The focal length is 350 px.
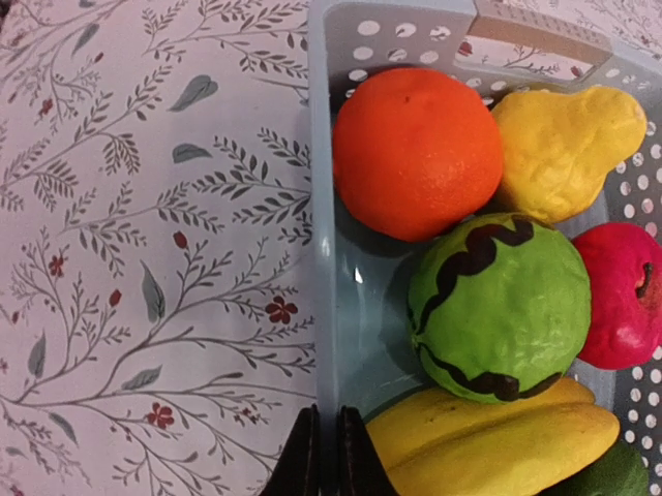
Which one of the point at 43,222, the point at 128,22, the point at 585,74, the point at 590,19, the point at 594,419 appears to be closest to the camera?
the point at 594,419

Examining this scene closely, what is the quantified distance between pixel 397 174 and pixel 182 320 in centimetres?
12.7

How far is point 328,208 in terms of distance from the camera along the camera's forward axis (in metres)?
0.097

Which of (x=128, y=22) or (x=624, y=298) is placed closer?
(x=624, y=298)

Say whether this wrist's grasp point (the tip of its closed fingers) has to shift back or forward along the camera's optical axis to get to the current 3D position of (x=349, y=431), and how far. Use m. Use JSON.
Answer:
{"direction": "back", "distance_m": 0.017}

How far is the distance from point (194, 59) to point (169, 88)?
2.5cm

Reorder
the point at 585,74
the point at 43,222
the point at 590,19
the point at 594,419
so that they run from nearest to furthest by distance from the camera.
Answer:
the point at 594,419, the point at 585,74, the point at 43,222, the point at 590,19

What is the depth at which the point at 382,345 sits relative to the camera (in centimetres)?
17.1

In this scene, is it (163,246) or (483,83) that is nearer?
(483,83)

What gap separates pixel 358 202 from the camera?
0.135 metres

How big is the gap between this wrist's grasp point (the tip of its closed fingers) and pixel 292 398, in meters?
0.080

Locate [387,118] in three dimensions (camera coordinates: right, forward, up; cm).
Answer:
(2.2, 12.2, 4.6)

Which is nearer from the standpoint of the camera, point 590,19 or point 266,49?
point 266,49

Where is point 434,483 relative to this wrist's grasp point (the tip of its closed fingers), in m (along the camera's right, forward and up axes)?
(0.040, 0.015, -0.039)

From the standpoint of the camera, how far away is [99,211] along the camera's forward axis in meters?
0.173

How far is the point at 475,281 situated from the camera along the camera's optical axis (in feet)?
0.372

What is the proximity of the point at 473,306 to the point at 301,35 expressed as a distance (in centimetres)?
18.3

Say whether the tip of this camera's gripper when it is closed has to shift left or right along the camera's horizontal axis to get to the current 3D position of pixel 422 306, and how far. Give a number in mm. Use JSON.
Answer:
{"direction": "right", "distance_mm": 35}

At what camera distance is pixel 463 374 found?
0.373 feet

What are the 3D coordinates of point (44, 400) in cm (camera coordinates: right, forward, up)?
(-17.5, 15.5, -9.7)

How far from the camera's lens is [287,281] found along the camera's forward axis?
0.174 m

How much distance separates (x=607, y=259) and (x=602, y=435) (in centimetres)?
7.9

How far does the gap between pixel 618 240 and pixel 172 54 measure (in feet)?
0.891

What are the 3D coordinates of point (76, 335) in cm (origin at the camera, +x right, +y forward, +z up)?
(-14.4, 16.2, -5.3)

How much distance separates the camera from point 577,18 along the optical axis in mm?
217

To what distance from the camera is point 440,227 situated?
0.133m

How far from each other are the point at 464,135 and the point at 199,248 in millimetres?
135
